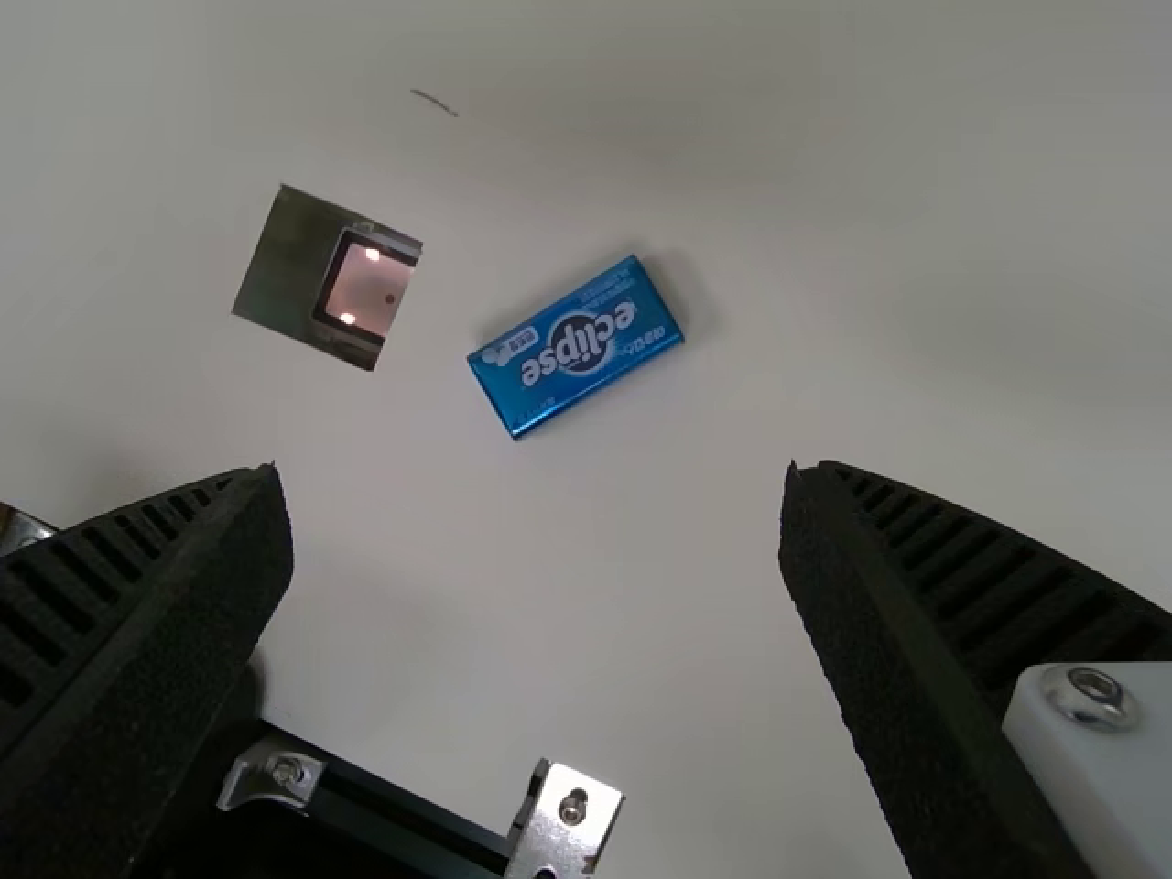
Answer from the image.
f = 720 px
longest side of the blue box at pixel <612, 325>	75 mm
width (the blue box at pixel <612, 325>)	37 mm
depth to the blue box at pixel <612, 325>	274 mm
